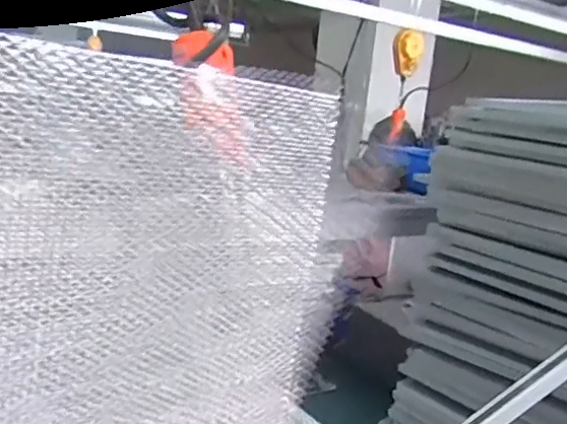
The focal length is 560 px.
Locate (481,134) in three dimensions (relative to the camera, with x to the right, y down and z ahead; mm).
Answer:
(237, -93, 677)

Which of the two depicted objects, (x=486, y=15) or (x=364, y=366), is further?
(x=486, y=15)

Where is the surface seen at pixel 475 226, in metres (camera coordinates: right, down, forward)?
(0.237, 0.018, 0.698)

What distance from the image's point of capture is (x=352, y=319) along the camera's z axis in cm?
132.7

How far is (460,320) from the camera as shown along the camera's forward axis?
27.46 inches

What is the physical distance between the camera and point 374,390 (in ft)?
4.38

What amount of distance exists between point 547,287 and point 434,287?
0.16 meters

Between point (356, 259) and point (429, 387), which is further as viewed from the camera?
point (356, 259)

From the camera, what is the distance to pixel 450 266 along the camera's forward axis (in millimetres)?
681

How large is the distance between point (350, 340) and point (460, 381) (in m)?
0.67

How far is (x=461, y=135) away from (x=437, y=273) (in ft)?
0.58

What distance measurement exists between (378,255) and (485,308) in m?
1.21

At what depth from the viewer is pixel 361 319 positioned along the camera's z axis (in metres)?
1.30

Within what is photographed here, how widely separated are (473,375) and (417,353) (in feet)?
0.26

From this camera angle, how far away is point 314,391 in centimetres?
142.6

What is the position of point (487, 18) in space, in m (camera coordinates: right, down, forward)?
(0.785, -0.745, 2.176)

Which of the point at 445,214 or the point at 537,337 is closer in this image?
the point at 537,337

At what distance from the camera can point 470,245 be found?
26.52 inches

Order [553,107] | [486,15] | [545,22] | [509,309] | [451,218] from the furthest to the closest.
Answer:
[486,15], [545,22], [451,218], [509,309], [553,107]

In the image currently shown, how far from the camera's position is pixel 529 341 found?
0.61 metres

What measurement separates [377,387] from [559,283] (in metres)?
0.82

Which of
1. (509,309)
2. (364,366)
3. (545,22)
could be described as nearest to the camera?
(509,309)

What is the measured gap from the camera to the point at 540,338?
604 millimetres
